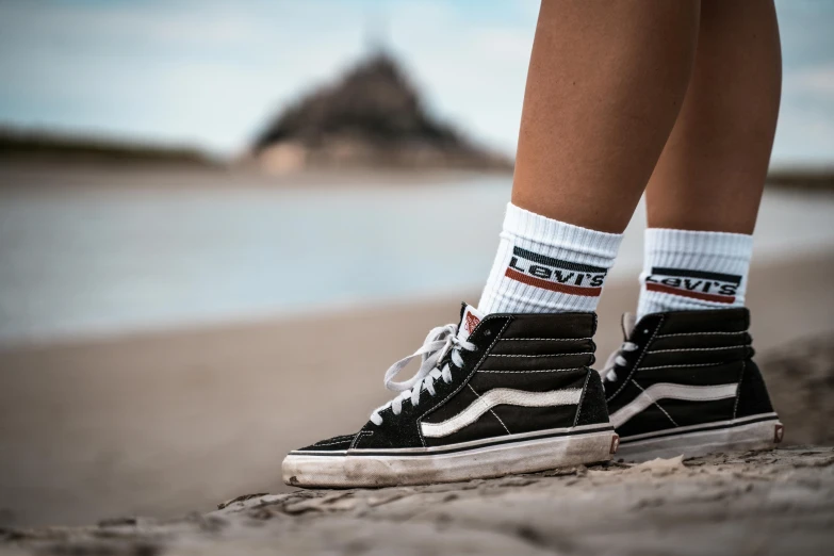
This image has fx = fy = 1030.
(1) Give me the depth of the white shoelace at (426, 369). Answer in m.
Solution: 0.867 m
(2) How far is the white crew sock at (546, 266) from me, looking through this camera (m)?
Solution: 0.799 m
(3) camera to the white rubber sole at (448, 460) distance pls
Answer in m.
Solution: 0.818 m
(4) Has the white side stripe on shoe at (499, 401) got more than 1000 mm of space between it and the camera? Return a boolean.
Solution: false
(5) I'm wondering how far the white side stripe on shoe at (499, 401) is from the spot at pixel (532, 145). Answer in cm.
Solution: 20.4 cm
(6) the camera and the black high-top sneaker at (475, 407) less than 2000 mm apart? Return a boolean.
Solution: true
